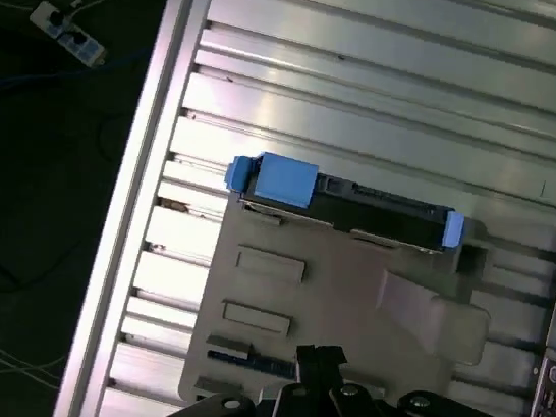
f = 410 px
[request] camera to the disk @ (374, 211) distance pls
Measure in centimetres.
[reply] roughly 19 centimetres
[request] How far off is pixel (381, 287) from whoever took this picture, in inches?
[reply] roughly 13 inches
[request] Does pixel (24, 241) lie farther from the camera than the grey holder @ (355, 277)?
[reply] yep
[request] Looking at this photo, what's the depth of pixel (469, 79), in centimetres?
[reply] roughly 35 centimetres
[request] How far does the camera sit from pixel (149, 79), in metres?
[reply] roughly 0.35 metres
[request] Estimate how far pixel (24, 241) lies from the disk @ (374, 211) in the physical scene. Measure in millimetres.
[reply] roughly 1280 millimetres
